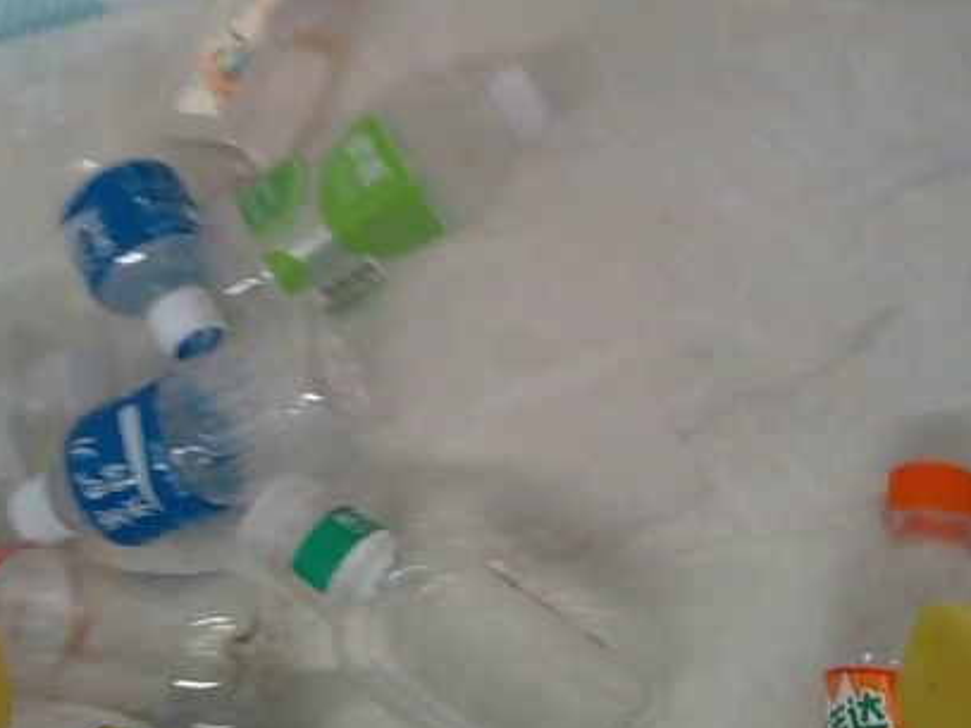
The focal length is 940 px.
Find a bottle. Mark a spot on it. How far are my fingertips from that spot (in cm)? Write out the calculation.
Where the fingertips would meet: pixel (450, 657), depth: about 9.3 cm
Bottle: pixel (518, 695), depth: about 31.1 cm
Ahead = object depth - fingertip depth = 31.1 - 9.3 = 21.8 cm
Right of the fingertips: about 2.6 cm
Down from the fingertips: about 9.5 cm
Distance = sqrt(ahead^2 + right^2 + down^2) = sqrt(21.8^2 + 2.6^2 + 9.5^2) = 23.9 cm
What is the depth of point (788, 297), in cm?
37.3
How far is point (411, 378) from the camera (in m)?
0.413
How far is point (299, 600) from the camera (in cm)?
35.3
